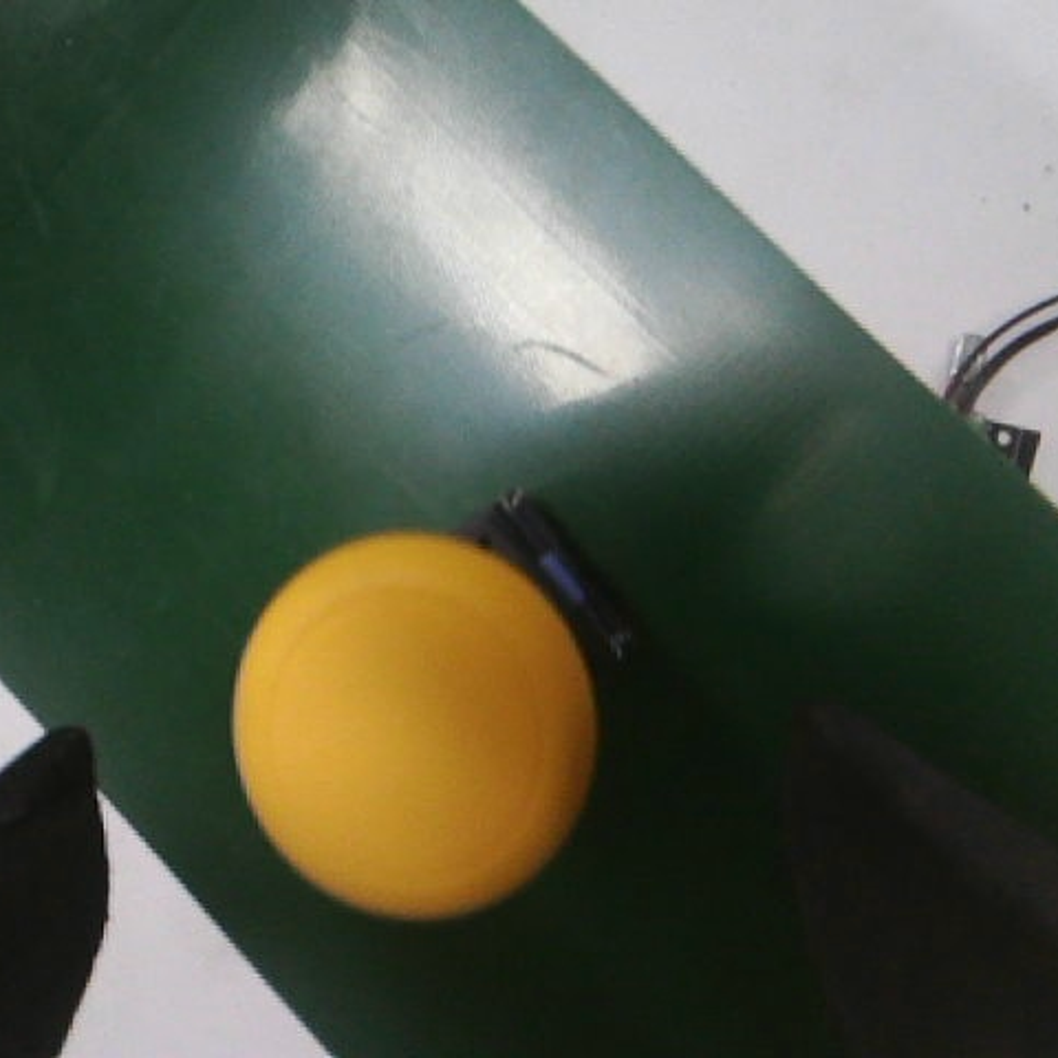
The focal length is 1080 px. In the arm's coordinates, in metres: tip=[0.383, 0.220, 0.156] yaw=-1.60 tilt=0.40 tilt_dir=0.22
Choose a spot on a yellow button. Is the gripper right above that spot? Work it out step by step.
Yellow button: at (417, 699)
Where the gripper would land: (461, 798)
Offset right in the image ≈ -0.005 m
Offset up in the image ≈ 0.011 m
Image right, in the arm's axes = (cos(yaw), sin(yaw)) = (cos(-1.60), sin(-1.60)) = (-0.029, -1.000)
Image up, in the arm's axes = (-sin(yaw), cos(yaw)) = (1.000, -0.029)
Move = offset right × image right + offset up × image up = -0.005 × (-0.029, -1.000) + 0.011 × (1.000, -0.029) = (0.011, 0.005) m
Target = tip + move = (0.383, 0.220) + (0.011, 0.005) = (0.394, 0.225) m
Length of the move = √(0.011² + 0.005²) = 0.012 m
Lined up (within 0.02 m)? 0.012 < 0.02, so yes
